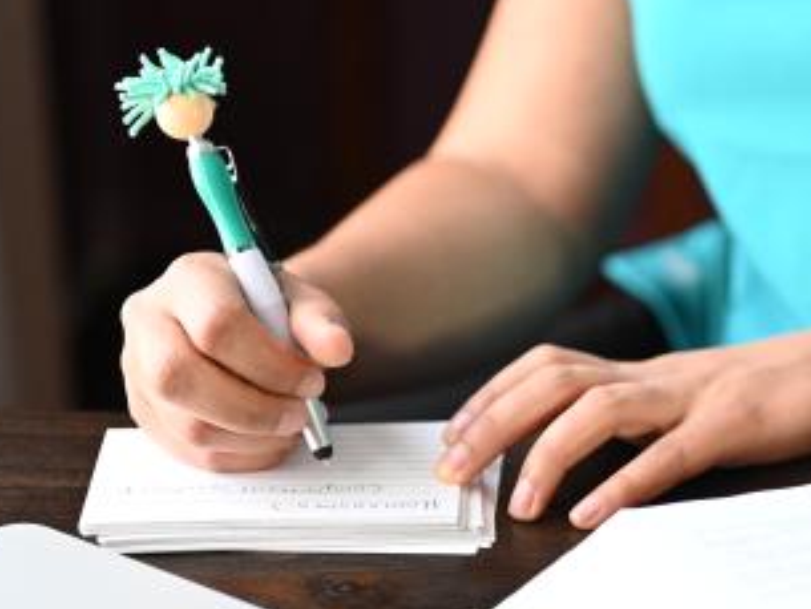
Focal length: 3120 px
Need to know the nearer one: the surface at column 785, row 309 or the surface at column 253, row 461. -> The surface at column 253, row 461.
Kindly provide the distance between the pen with fuzzy topper at column 216, row 190 and the surface at column 190, row 474. -> Around 9.5 centimetres.
Compute the depth of the pen with fuzzy topper at column 216, row 190 in camera coordinates. -> Around 104.0 centimetres.
